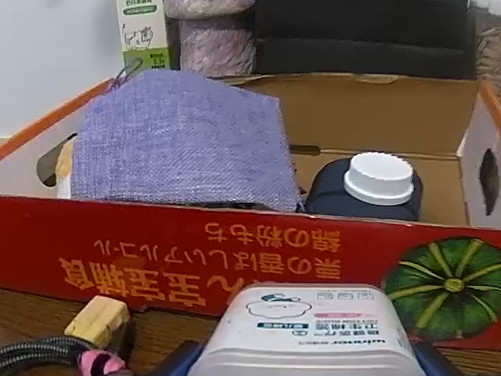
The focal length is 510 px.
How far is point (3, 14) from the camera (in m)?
0.828
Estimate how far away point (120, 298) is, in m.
0.258
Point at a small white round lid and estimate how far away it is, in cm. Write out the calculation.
Location: (376, 178)
Endpoints: (343, 178), (412, 178)
Span in pixels = 412 - 343 = 69 px
Physical span: about 4.1 cm
Distance = focal length * physical span / span in pixels = 510 * 4.1 / 69 = 30.3 cm
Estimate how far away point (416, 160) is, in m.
0.416
